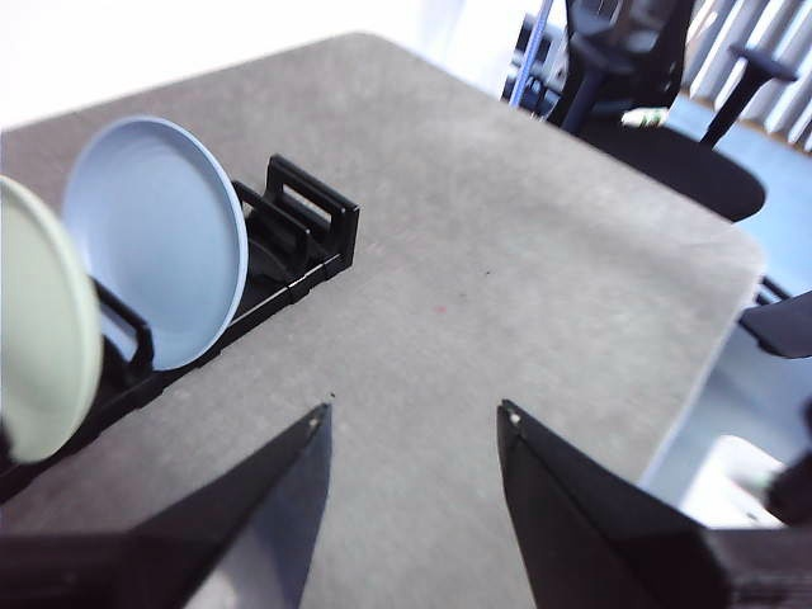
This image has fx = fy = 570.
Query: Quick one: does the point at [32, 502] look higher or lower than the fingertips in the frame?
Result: Lower.
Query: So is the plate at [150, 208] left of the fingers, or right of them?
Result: Left.
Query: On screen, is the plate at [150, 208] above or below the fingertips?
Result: Above.
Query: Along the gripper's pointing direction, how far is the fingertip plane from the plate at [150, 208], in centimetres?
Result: 36.6 centimetres.
